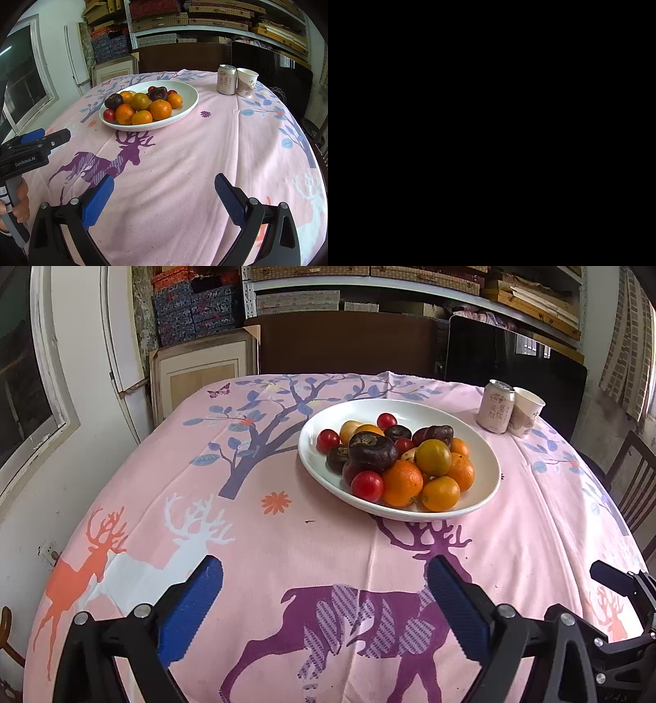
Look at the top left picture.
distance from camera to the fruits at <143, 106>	9 inches
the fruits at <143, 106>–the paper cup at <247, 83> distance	12 inches
